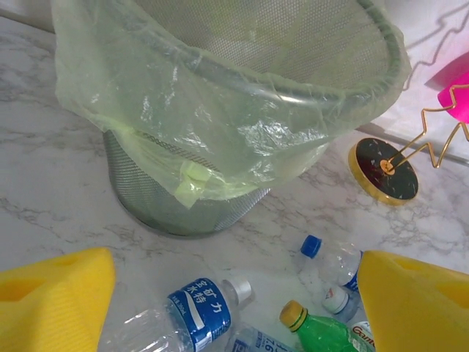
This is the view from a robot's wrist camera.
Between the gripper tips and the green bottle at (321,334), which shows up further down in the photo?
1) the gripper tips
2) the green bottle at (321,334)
2
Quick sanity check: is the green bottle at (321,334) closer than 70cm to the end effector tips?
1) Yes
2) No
1
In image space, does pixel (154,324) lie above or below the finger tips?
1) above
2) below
2
